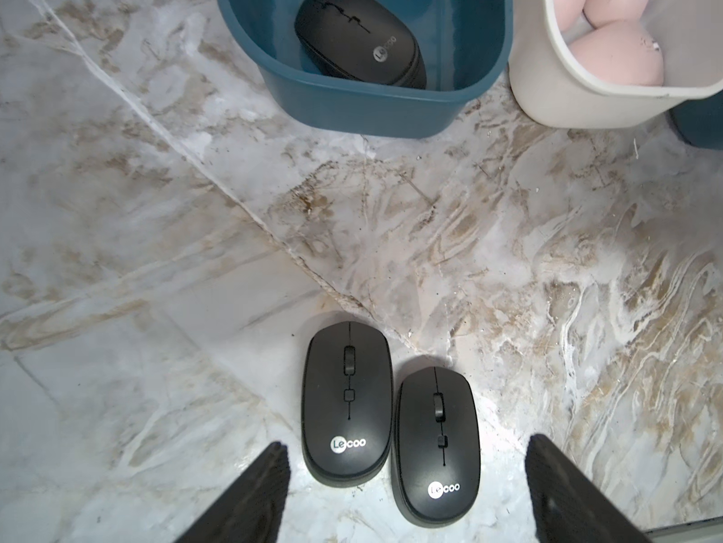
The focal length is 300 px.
(1) quick check: the black mouse @ (348, 363) left or right of the tool tip
Solution: left
(2) From fingertips to the white bin @ (565, 98), what's the distance? In cm, please. Round it.
Solution: 23
(3) gripper to the blue bin @ (462, 30): go left or go right?
Solution: right
(4) How far ahead along the tool axis is the black mouse @ (348, 363) from the TCP? In cm, please. Round it.
Solution: 8
